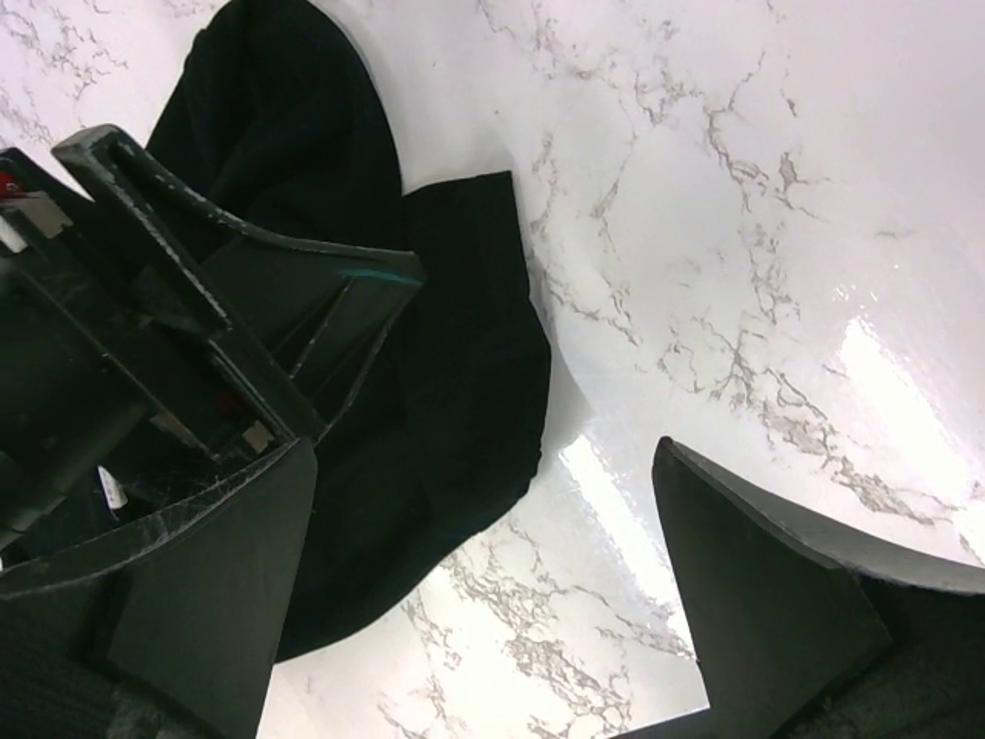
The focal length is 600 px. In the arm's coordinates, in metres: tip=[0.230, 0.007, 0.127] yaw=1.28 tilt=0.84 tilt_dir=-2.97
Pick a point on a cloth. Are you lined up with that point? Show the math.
Cloth: at (271, 127)
Going straight down, the gripper lands at: (608, 386)
Error right in the picture ≈ -0.154 m
Error up in the picture ≈ 0.117 m
Picture right, in the arm's axes = (cos(yaw), sin(yaw)) = (cos(1.28), sin(1.28)) = (0.287, 0.958)
Picture up, in the arm's axes = (-sin(yaw), cos(yaw)) = (-0.958, 0.287)
Move = error right × picture right + error up × picture up = -0.154 × (0.287, 0.958) + 0.117 × (-0.958, 0.287) = (-0.156, -0.114) m
Target = tip + move = (0.230, 0.007) + (-0.156, -0.114) = (0.074, -0.107) m
Length of the move = √((-0.156)² + (-0.114)²) = 0.193 m
Lined up (within 0.02 m)? 0.193 ≥ 0.02, so no
